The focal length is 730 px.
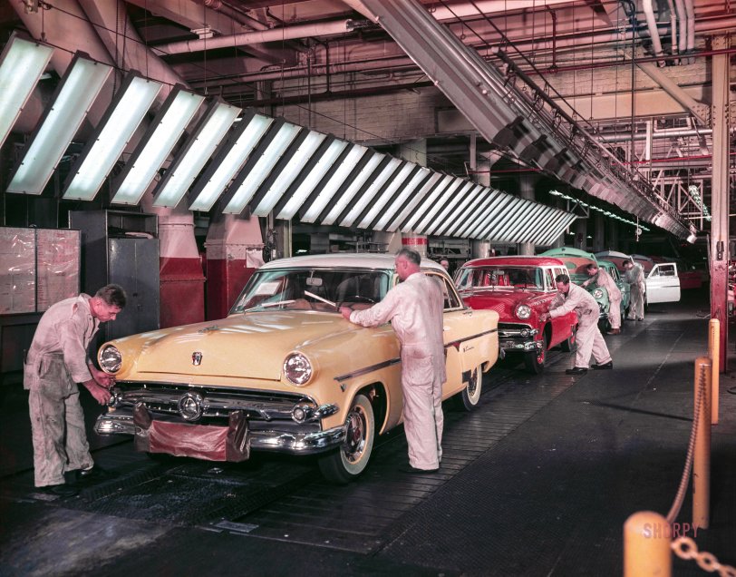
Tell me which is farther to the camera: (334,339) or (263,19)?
(263,19)

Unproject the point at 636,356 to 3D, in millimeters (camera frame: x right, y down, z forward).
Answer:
(4851, 1235, 13102)

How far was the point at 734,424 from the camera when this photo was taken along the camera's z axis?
7578 mm

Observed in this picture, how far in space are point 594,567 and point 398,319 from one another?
2457 millimetres

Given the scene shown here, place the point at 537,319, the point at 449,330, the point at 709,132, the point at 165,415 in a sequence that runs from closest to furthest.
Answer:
1. the point at 165,415
2. the point at 449,330
3. the point at 537,319
4. the point at 709,132

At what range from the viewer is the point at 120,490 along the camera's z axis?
5.63 meters

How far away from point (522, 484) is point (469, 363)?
94.8 inches

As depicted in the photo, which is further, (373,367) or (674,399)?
(674,399)

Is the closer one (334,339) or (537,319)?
(334,339)

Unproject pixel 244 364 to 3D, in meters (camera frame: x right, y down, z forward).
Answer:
(-0.90, 0.55, 5.30)

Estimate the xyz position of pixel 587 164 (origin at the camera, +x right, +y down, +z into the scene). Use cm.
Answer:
(424, -239, 1400)

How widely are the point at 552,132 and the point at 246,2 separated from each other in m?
6.23

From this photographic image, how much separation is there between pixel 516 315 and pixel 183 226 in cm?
652

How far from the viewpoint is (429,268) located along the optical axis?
781 centimetres

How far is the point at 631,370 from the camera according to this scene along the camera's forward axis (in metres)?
11.5

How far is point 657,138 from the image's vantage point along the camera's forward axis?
73.4 feet

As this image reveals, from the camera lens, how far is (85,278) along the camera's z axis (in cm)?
1141

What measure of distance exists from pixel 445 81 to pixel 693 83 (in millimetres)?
7195

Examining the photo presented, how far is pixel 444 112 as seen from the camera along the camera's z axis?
17703 millimetres

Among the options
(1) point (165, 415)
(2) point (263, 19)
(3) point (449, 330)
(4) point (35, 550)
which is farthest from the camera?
(2) point (263, 19)

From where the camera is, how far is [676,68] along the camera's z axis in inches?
572

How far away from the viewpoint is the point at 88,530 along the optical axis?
15.6ft

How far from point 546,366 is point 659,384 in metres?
2.35
